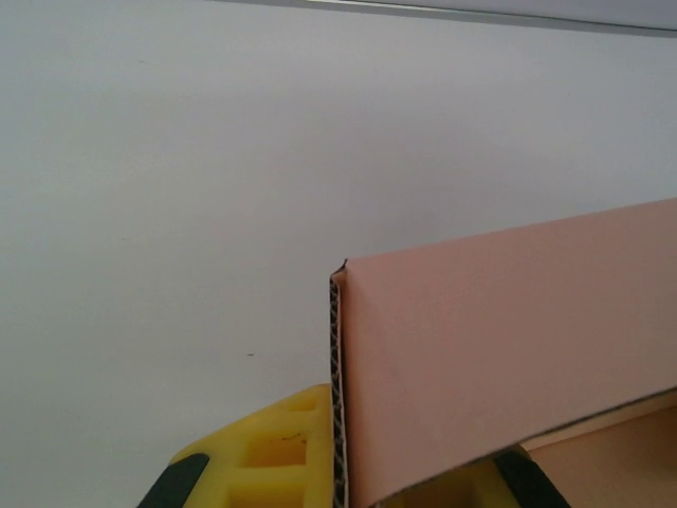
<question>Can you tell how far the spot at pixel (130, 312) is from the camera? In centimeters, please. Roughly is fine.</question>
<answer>About 25 centimeters from the camera.</answer>
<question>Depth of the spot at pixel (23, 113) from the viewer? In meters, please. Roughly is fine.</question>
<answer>0.31 meters.</answer>
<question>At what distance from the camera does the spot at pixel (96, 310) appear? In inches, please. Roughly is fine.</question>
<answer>Roughly 10 inches from the viewpoint.</answer>
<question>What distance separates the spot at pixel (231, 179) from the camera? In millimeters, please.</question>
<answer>The spot at pixel (231, 179) sits about 304 millimeters away.</answer>
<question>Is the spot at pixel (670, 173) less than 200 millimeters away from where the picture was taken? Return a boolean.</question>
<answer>False</answer>
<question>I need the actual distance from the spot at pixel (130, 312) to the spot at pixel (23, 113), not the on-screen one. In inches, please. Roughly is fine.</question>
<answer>7 inches or so.</answer>
